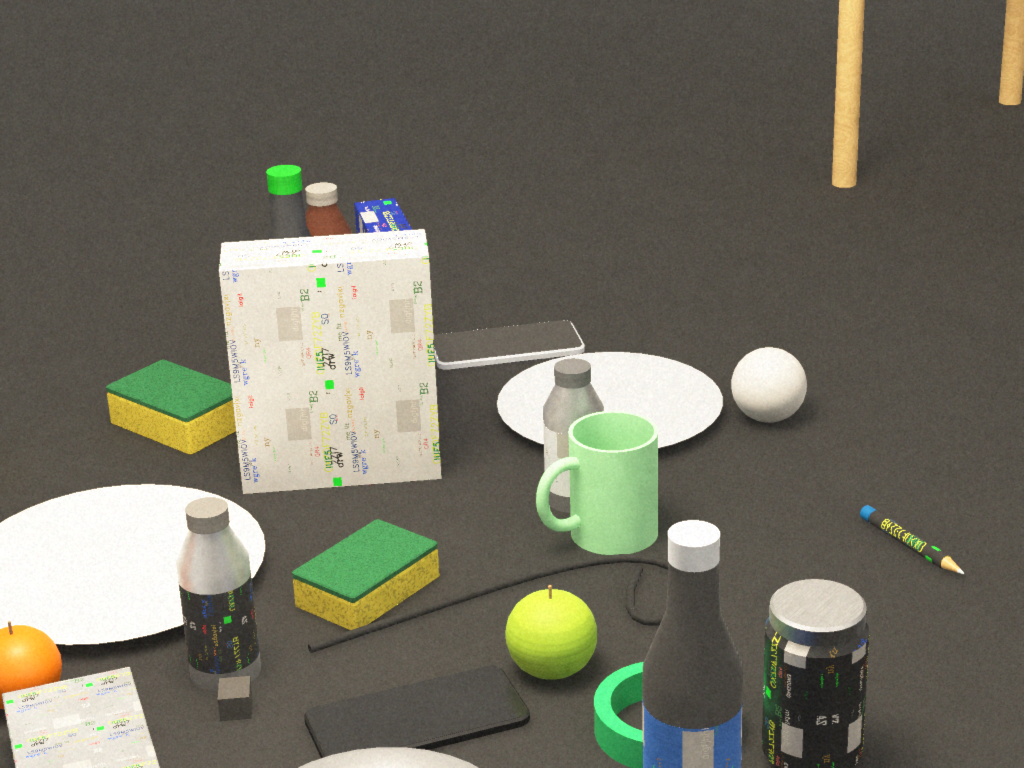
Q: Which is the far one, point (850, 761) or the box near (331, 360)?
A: box near (331, 360)
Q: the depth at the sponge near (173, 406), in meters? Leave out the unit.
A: 1.74
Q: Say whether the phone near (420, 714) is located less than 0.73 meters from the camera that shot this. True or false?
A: False.
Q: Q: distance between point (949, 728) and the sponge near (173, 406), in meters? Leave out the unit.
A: 0.75
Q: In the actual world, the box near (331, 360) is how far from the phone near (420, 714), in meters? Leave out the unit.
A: 0.37
